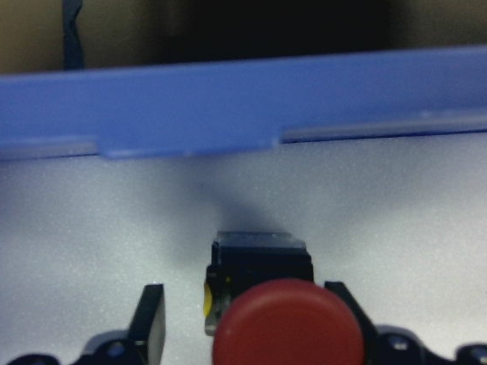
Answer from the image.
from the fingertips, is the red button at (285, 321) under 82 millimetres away yep
